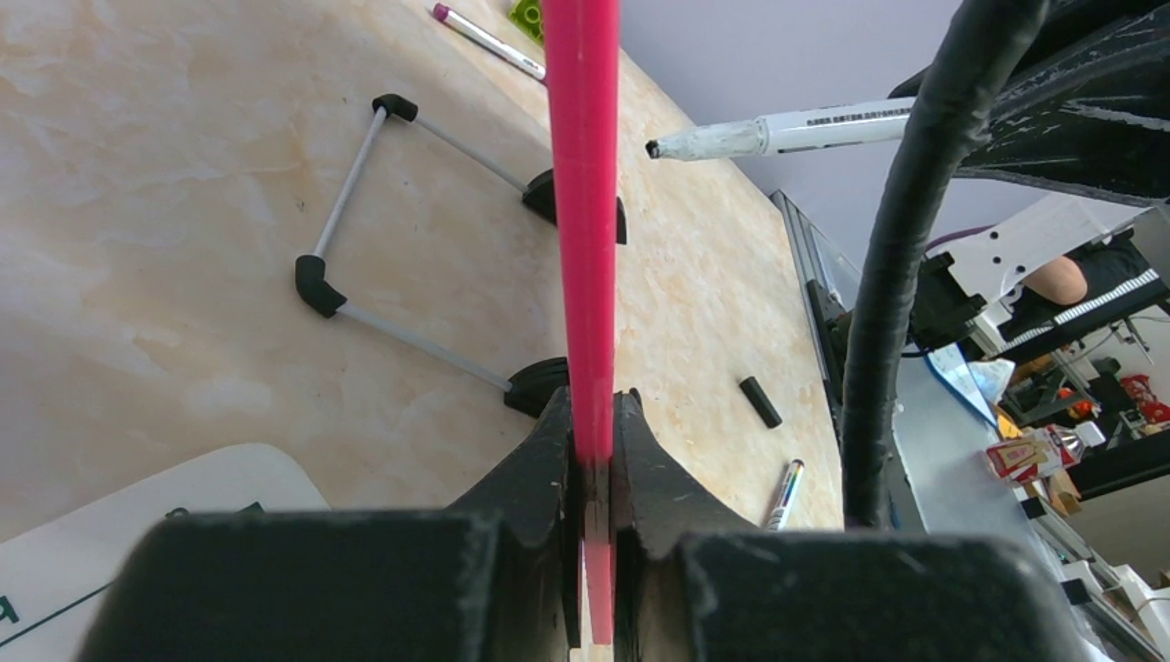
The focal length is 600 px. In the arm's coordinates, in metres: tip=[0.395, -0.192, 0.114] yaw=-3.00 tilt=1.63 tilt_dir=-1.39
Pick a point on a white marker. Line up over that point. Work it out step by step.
White marker: at (863, 123)
Going straight down, the gripper lands at: (415, 544)
Error right in the image ≈ 0.028 m
Error up in the image ≈ 0.060 m
Image right, in the arm's axes = (cos(yaw), sin(yaw)) = (cos(-3.00), sin(-3.00)) = (-0.990, -0.141)
Image up, in the arm's axes = (-sin(yaw), cos(yaw)) = (0.141, -0.990)
Move = error right × image right + error up × image up = 0.028 × (-0.990, -0.141) + 0.060 × (0.141, -0.990) = (-0.019, -0.063) m
New position = tip + move = (0.395, -0.192) + (-0.019, -0.063) = (0.376, -0.255) m
Distance to move = √((-0.019)² + (-0.063)²) = 0.066 m
Lined up before moving (within 0.02 m)? 0.066 ≥ 0.02, so no
